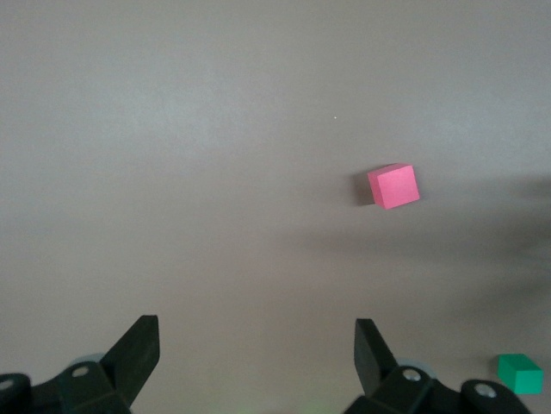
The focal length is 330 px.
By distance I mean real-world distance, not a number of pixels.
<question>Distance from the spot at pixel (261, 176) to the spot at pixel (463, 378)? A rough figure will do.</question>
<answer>Roughly 58 cm.</answer>
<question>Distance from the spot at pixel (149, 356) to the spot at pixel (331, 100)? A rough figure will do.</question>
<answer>Roughly 53 cm.</answer>
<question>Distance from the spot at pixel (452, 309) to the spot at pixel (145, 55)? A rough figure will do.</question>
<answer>Roughly 73 cm.</answer>
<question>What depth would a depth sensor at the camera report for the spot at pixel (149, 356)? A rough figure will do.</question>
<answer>Roughly 14 cm.</answer>
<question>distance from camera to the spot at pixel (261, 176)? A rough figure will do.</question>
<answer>Roughly 60 cm.</answer>
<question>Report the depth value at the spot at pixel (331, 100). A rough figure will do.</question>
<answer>Roughly 58 cm.</answer>
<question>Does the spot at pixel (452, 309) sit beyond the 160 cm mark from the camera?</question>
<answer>No.</answer>
